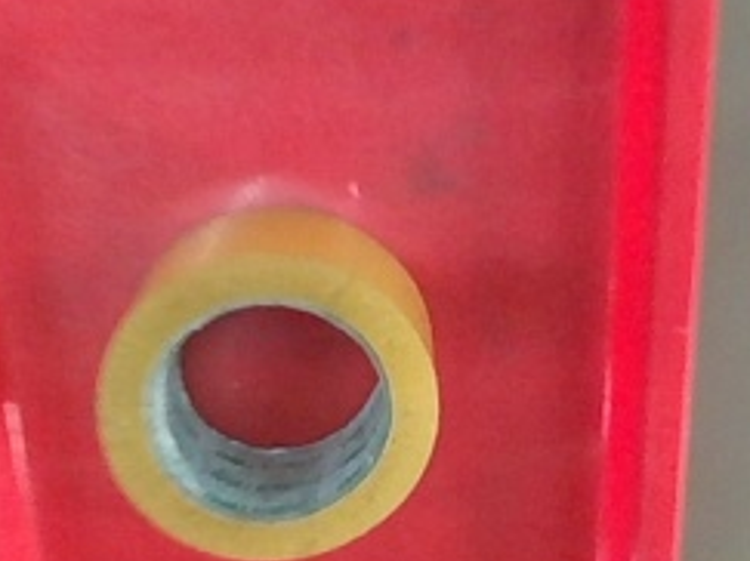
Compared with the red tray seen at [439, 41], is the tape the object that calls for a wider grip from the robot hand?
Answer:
No
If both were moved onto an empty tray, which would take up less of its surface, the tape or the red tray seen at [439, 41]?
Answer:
The tape
